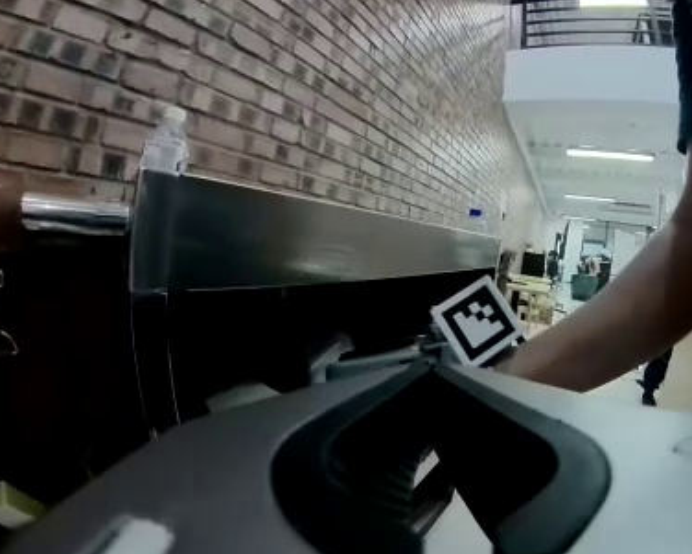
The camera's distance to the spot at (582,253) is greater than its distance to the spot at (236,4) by 137.4 in.
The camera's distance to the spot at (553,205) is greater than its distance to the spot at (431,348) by 149.7 in.
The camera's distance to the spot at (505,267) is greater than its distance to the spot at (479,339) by 21.7 in.
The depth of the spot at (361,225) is 11.7 in.
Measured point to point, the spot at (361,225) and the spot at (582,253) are 224.8 in apart.
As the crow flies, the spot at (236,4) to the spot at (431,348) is 32.8 in.
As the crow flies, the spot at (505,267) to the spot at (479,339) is 26.5 in.
